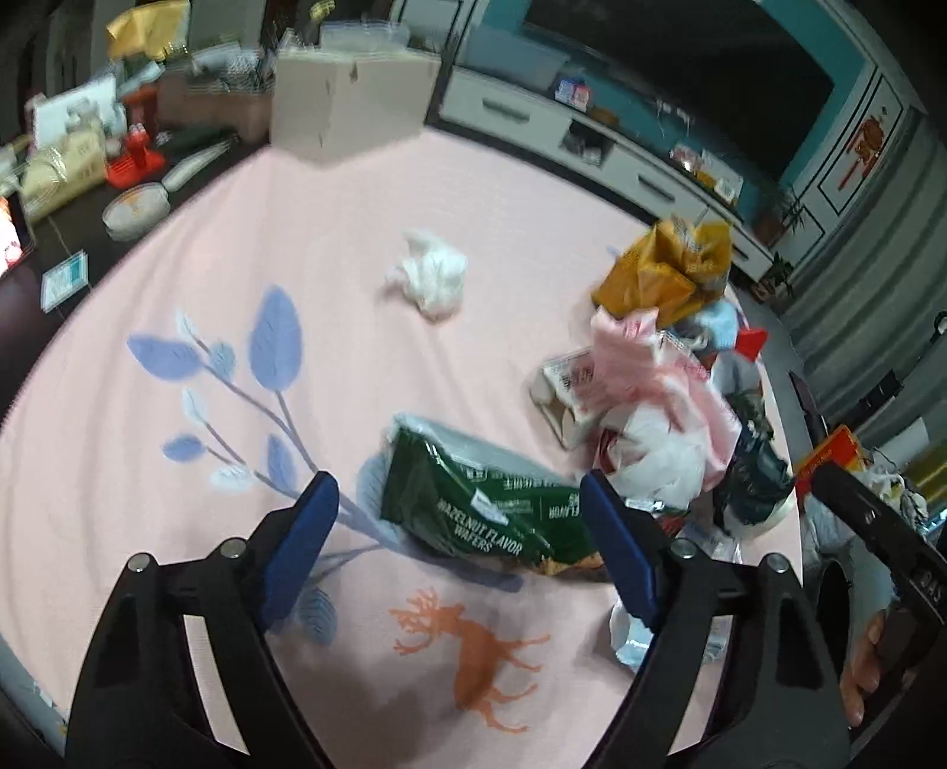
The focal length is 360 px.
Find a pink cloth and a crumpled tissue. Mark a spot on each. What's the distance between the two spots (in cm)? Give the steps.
Pink cloth: at (332, 308), depth ≈ 20.8 cm
Crumpled tissue: at (432, 278), depth ≈ 20.7 cm
Offset across the image ≈ 6.3 cm
Depth offset = 20.8 - 20.7 = 0.1 cm
Total distance = sqrt(offset across the image^2 + depth offset^2) = sqrt(6.3^2 + 0.1^2) = 6.3 cm
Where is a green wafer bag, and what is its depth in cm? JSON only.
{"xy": [474, 503], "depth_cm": 12.3}
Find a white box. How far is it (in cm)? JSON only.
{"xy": [350, 107], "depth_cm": 26.4}
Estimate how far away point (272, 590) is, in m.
0.06
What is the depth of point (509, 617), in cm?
14.3
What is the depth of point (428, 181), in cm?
33.1
